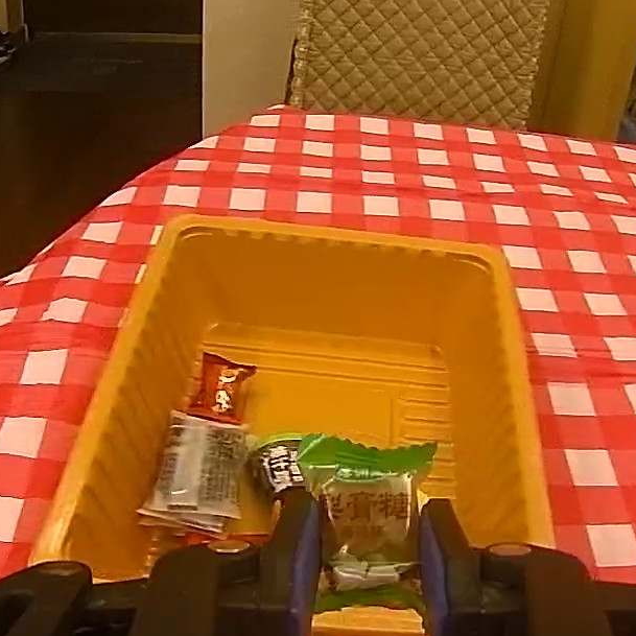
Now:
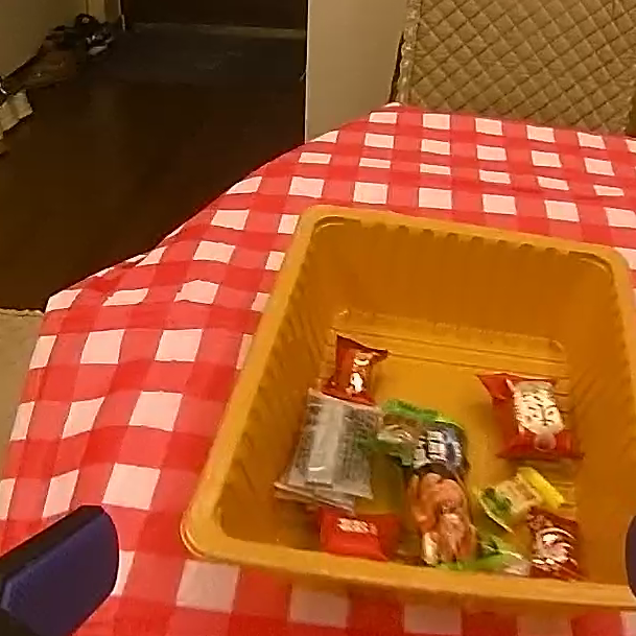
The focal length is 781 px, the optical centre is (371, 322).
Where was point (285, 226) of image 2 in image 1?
[155, 237]
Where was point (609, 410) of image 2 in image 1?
[488, 419]
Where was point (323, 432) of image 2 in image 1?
[186, 454]
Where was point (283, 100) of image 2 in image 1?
[183, 106]
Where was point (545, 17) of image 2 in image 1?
[441, 12]
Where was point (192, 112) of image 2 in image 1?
[94, 121]
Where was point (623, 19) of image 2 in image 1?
[521, 12]
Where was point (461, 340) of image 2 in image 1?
[336, 351]
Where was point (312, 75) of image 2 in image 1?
[208, 80]
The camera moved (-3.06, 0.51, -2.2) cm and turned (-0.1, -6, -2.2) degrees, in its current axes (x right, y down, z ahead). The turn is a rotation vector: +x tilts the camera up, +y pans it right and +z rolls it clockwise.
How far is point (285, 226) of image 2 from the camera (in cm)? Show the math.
Same point in image 1: (155, 237)
Lens distortion: too large to triangulate
Estimated depth ~ 62.2 cm
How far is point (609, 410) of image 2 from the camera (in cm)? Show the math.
Same point in image 1: (488, 419)
Lens distortion: too large to triangulate
Estimated depth ~ 42.4 cm
